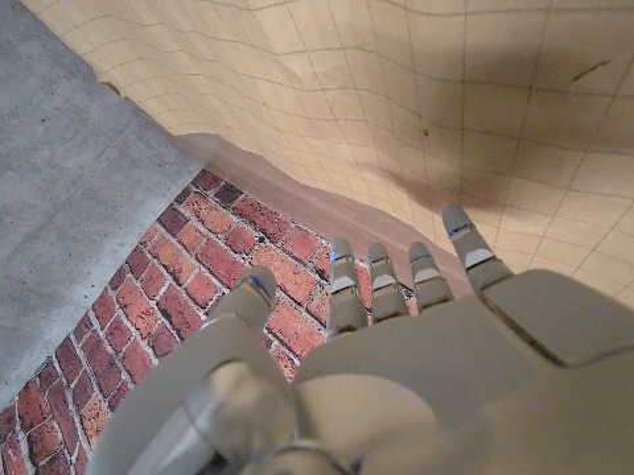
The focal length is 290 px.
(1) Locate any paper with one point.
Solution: (559,120)
